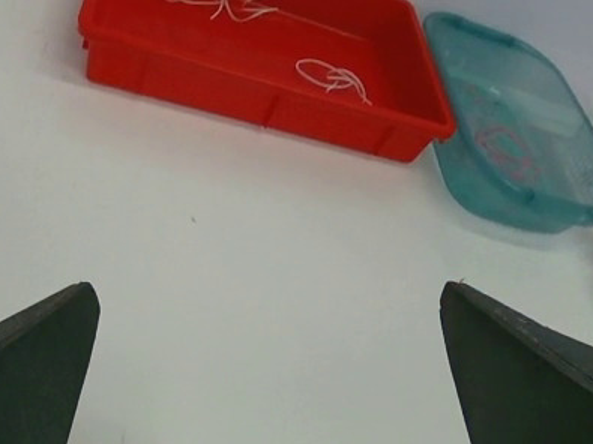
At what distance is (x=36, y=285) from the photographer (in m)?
0.46

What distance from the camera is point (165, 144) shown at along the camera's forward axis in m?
0.61

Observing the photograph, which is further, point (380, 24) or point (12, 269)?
point (380, 24)

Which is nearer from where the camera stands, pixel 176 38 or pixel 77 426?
pixel 77 426

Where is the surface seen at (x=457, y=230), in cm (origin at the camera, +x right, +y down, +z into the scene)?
(19.1, 1.0, 71.0)

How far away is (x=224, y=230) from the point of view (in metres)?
0.57

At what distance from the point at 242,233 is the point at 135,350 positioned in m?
0.16

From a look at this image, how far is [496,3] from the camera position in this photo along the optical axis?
0.90 meters

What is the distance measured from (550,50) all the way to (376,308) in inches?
24.96

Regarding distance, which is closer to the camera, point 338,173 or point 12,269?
point 12,269

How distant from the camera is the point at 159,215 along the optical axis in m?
0.55

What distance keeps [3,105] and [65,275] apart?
0.651 feet

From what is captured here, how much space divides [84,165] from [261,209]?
0.18m

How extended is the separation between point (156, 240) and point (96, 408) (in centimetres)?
16.3

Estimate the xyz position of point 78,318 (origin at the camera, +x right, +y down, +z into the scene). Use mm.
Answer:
(-50, 22, 133)

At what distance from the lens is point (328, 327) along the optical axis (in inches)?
21.59

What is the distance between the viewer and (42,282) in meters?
0.46

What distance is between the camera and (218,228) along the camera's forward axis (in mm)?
568

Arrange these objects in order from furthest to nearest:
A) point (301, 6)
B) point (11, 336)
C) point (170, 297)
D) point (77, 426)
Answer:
point (301, 6), point (170, 297), point (77, 426), point (11, 336)

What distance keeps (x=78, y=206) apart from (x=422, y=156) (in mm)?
444

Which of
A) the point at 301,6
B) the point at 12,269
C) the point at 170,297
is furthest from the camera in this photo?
the point at 301,6

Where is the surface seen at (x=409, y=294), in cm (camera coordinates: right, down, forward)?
(11.6, 7.5, 61.4)

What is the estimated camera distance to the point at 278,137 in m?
0.68
